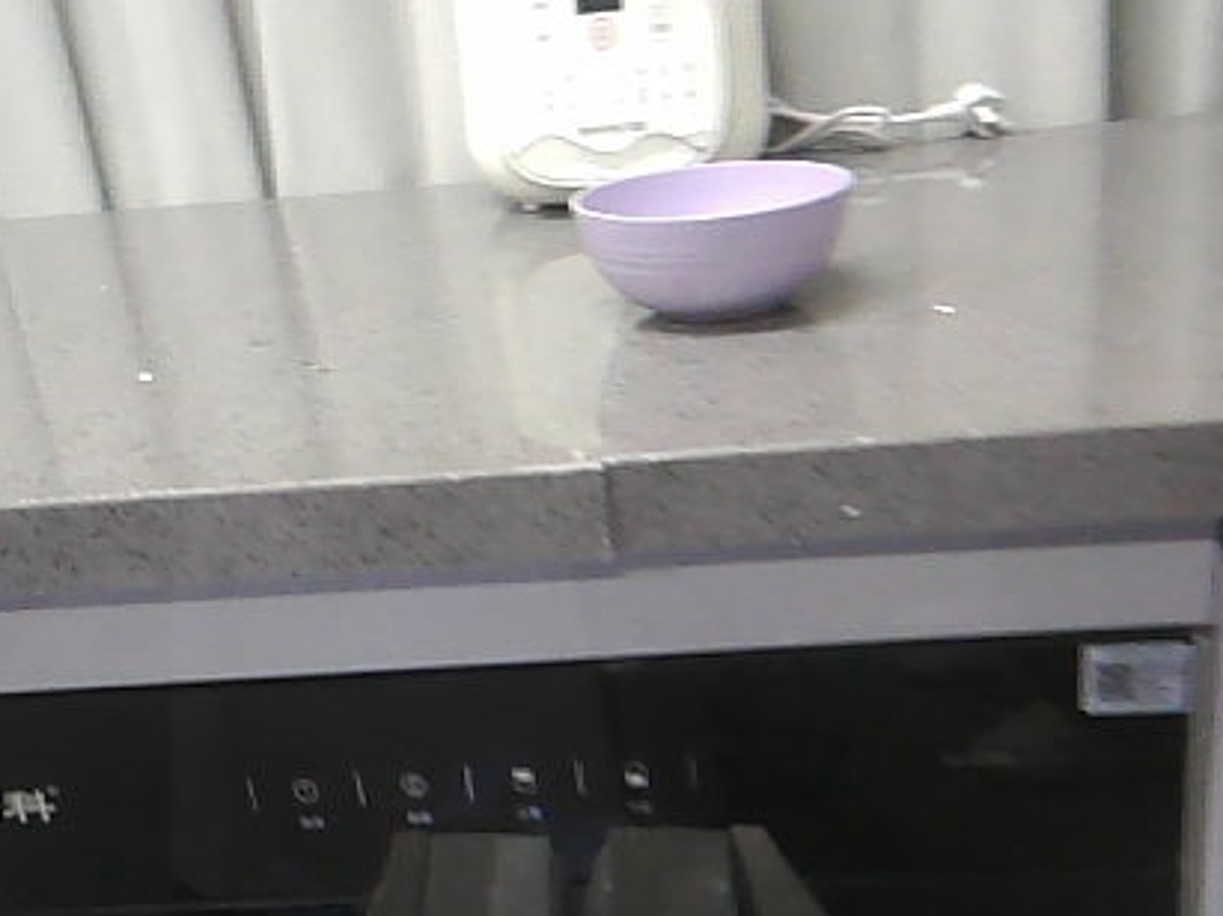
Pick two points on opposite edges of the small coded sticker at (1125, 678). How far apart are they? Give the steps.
Physical size ~ 4.2 cm
Endpoints: (1081, 678), (1191, 678)
Size in the image = 1191 - 1081 = 110 px
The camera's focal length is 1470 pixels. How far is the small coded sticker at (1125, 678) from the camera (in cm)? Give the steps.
Depth = focal length * physical size / size in the image = 1470 * 4.2 / 110 = 56.1 cm
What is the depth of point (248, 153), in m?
1.160
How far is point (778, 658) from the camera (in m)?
0.591
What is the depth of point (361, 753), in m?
0.623
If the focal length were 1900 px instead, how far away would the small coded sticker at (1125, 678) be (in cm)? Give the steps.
Depth = focal length * physical size / size in the image = 1900 * 4.2 / 110 = 72.5 cm
